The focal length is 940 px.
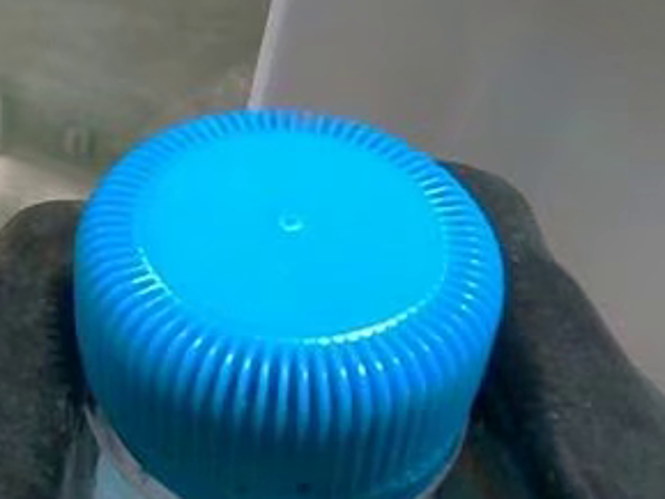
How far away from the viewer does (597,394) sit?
0.065 m

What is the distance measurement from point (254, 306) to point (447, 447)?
0.017 metres

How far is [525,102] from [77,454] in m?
0.240

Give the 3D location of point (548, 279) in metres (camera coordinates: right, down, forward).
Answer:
(0.016, 0.002, 0.073)

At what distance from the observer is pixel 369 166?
0.243 ft

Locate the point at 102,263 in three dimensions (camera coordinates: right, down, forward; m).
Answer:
(-0.017, 0.001, 0.065)

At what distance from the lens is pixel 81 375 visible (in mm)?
66

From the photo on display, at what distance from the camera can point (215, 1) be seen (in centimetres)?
54.8

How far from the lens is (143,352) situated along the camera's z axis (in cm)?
6.1

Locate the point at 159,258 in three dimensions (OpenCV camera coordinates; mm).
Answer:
(-12, 1, 65)

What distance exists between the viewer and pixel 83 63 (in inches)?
24.11

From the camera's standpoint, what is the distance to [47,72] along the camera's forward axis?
0.626m

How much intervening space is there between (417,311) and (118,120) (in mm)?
600

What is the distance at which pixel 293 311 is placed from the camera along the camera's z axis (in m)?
0.062

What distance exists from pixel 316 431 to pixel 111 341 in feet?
0.049

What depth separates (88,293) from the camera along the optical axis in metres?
0.065
